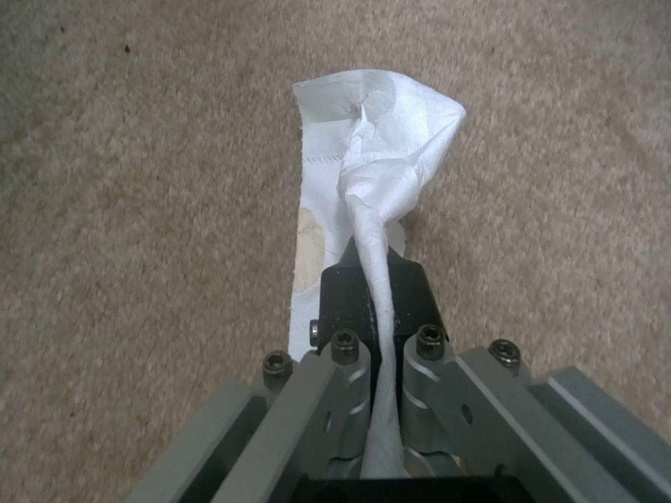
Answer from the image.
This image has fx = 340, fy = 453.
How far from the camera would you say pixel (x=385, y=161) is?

around 5.5 inches

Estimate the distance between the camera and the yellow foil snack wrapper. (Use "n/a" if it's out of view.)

n/a

